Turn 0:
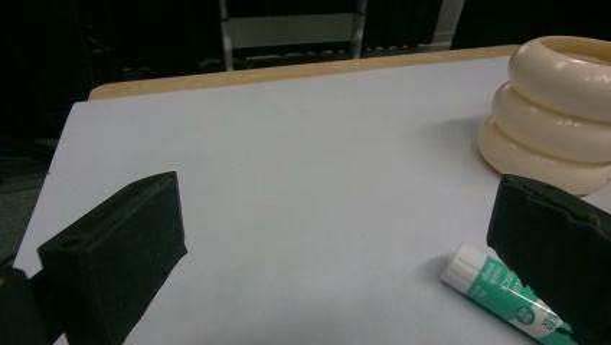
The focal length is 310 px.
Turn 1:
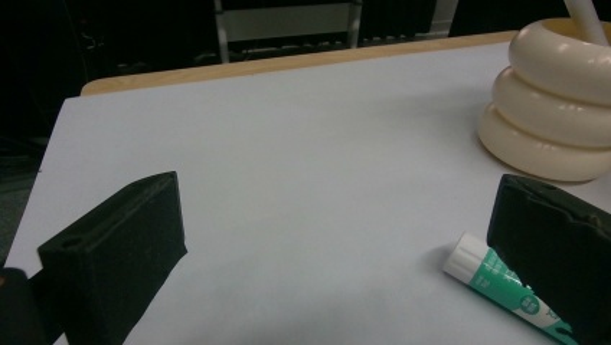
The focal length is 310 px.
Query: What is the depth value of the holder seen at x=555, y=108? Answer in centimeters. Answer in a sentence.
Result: The holder seen at x=555, y=108 is at a depth of 21.4 centimetres.
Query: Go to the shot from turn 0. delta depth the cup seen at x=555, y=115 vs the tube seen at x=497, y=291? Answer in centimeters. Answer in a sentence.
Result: The difference in camera distance, the cup seen at x=555, y=115 minus the tube seen at x=497, y=291, is 6.2 centimetres.
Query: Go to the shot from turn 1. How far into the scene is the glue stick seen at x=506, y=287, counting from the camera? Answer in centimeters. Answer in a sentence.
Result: Looking through the camera, the glue stick seen at x=506, y=287 is about 15.3 centimetres away.
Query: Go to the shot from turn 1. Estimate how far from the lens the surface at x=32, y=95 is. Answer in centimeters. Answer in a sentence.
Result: Measured from the camera, the surface at x=32, y=95 is 112.8 centimetres away.
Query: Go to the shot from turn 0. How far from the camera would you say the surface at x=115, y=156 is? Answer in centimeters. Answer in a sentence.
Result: The surface at x=115, y=156 appears at a camera distance of 26.4 centimetres.
